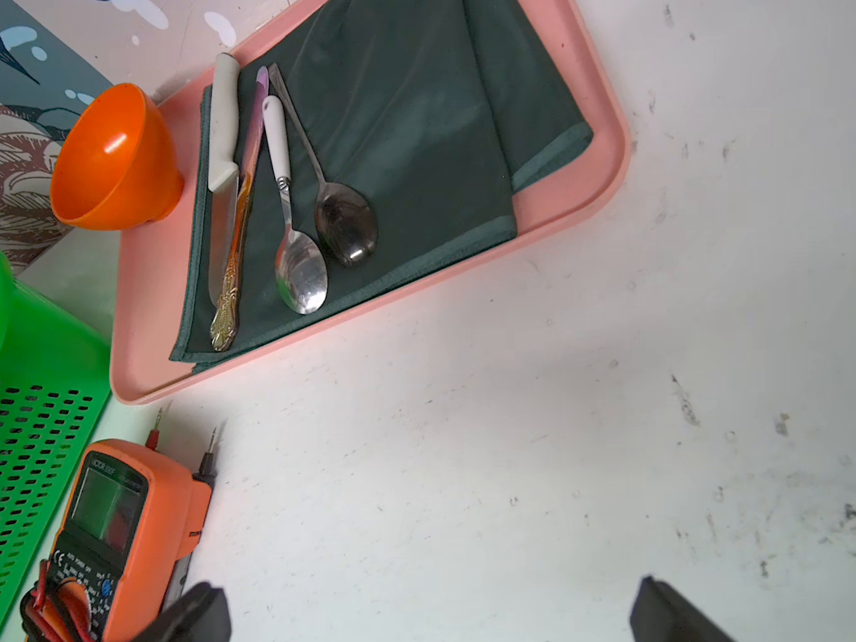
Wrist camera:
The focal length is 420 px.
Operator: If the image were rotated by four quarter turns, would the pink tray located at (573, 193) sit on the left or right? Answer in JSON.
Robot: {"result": "right"}
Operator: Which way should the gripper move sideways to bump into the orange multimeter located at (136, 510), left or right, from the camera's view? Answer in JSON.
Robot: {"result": "left"}
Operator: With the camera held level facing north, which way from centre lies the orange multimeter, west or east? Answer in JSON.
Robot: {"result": "west"}
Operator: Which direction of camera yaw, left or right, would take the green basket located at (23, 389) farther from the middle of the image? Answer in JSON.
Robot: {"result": "right"}
